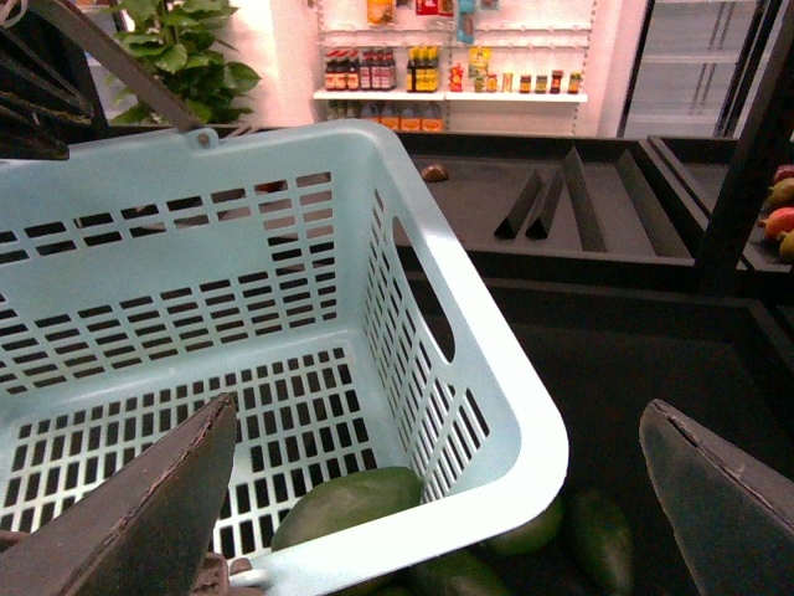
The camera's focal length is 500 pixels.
The lateral offset of the basket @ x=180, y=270 from the gripper fingertips is 171 millimeters left.
